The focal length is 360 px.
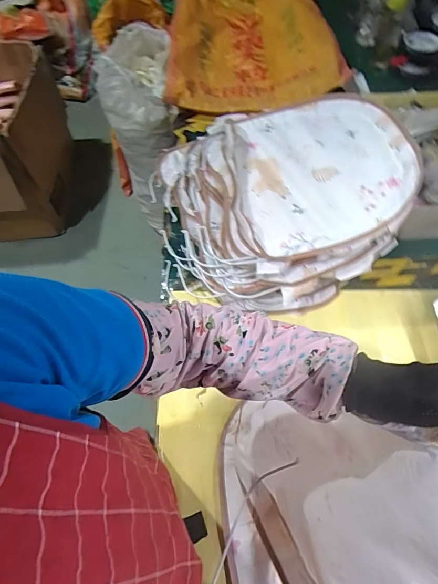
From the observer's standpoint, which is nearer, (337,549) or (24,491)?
(24,491)

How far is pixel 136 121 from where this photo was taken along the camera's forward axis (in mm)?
1234

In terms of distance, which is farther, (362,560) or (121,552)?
(362,560)

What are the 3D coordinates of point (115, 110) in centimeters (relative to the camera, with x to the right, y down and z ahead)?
(-35.8, -63.0, 124.8)

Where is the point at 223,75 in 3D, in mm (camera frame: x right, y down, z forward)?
(17, -756, 1254)

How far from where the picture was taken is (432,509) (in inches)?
12.17

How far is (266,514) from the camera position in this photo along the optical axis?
1.763 feet

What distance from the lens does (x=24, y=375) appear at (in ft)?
0.699

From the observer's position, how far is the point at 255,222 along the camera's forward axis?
69.8cm

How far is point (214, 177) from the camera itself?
31.35 inches

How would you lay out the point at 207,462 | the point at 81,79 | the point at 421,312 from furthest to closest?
the point at 81,79 → the point at 421,312 → the point at 207,462

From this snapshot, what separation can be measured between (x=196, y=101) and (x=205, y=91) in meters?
0.055

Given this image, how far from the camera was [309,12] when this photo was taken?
1131 mm

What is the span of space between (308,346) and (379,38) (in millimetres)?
1372

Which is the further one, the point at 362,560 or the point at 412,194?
the point at 412,194

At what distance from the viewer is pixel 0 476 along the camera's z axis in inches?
7.28

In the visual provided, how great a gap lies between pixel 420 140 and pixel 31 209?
1473 mm

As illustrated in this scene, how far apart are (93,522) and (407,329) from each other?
2.229ft

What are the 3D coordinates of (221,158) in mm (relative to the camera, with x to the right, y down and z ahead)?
(5, -297, 798)

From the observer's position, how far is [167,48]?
4.264 ft

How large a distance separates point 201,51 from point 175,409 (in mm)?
1213

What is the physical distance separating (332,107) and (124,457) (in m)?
0.776

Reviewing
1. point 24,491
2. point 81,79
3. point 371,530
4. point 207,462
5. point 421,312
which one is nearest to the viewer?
point 24,491
